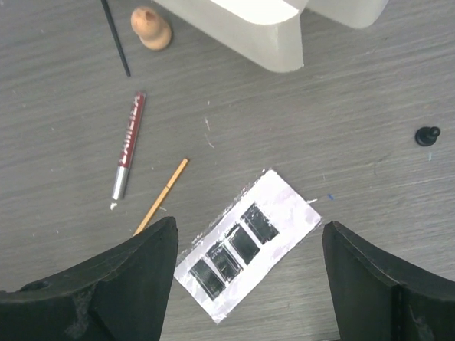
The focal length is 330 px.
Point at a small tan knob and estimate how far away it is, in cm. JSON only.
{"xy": [150, 26], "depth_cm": 36.3}
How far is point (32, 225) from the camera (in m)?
0.420
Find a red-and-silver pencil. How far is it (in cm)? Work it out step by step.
Position in the image: (139, 101)
Edge pixels: (116, 199), (141, 92)
Apparent size = sqrt((141 - 116)^2 + (199 - 92)^2) = 110 px
Actual size: about 13.2 cm
Distance from the camera = focal length * actual size / apparent size = 330 * 13.2 / 110 = 39.6 cm
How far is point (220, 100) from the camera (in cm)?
39.1
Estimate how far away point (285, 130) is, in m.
0.378
